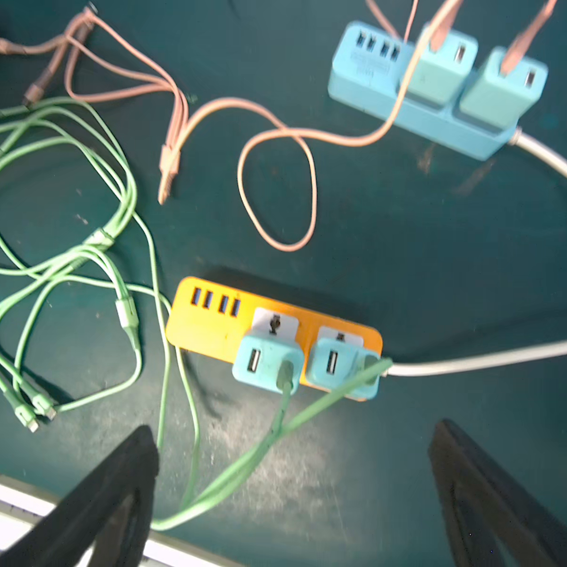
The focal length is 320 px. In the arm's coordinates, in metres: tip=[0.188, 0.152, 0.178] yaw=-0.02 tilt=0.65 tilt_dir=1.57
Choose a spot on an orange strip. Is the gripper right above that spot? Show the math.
Orange strip: at (211, 319)
Where the gripper would land: (291, 392)
Offset right in the image ≈ -0.061 m
Offset up in the image ≈ 0.040 m
Image right, in the arm's axes = (cos(yaw), sin(yaw)) = (cos(-0.02), sin(-0.02)) = (1.000, -0.020)
Image up, in the arm's axes = (-sin(yaw), cos(yaw)) = (0.020, 1.000)
Move = offset right * image right + offset up * image up = -0.061 * (1.000, -0.020) + 0.040 * (0.020, 1.000) = (-0.060, 0.041) m
Target = tip + move = (0.188, 0.152) + (-0.060, 0.041) = (0.128, 0.193) m
Distance to move = sqrt((-0.060)^2 + 0.041^2) = 0.073 m
Lined up (within 0.02 m)? 0.073 >= 0.02, so no
